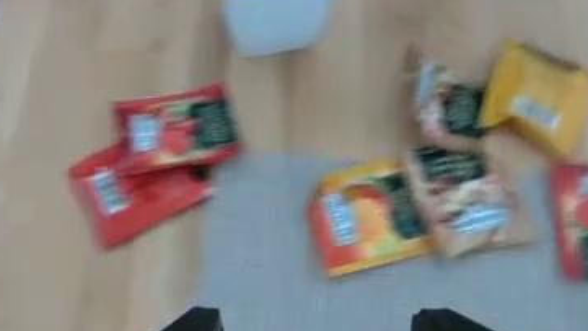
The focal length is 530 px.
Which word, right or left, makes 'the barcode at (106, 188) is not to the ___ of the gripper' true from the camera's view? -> Right.
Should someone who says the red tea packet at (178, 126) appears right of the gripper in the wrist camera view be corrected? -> Yes.
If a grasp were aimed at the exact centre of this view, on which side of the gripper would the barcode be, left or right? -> Left.
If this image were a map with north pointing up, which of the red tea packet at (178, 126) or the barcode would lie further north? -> The red tea packet.
